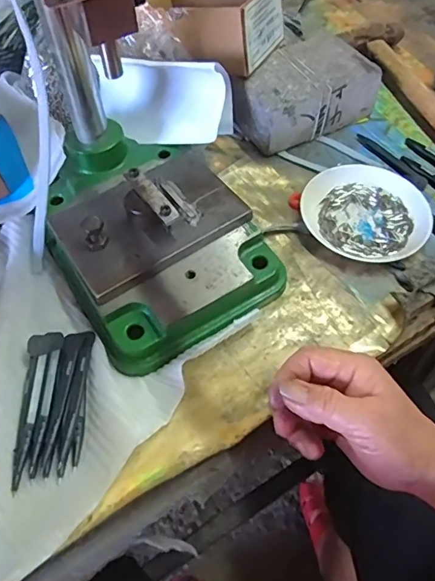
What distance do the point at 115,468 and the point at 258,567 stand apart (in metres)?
0.56

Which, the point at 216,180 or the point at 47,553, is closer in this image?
the point at 47,553

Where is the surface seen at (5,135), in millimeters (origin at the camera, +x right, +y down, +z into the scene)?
(-230, -169, 509)

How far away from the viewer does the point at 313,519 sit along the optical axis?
2.643ft

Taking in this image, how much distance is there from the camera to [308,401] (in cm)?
30.5

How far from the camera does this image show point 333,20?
67.6 cm

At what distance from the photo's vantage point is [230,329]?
0.39m

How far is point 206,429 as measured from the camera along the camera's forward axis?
0.36 metres

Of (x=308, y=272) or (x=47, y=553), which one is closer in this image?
(x=47, y=553)

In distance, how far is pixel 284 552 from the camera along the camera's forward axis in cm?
80.8

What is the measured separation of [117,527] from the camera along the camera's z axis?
0.35 metres

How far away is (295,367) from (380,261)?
0.550ft

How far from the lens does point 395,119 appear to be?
1.776ft

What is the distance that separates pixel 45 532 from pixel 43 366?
109 mm

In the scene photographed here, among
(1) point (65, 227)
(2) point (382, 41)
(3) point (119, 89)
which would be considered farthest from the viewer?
(2) point (382, 41)

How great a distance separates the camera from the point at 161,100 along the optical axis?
19.18 inches

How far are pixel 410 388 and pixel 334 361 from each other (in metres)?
0.26

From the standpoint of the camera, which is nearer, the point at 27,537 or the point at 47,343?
the point at 27,537

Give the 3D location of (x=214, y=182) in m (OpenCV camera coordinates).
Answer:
(-0.003, -0.100, 0.437)

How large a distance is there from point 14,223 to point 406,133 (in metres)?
0.43

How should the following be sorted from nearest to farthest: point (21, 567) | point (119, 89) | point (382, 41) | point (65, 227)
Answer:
point (21, 567), point (65, 227), point (119, 89), point (382, 41)

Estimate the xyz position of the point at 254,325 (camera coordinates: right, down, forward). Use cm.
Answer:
(3.1, 2.7, 41.5)

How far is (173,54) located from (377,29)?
0.995 feet
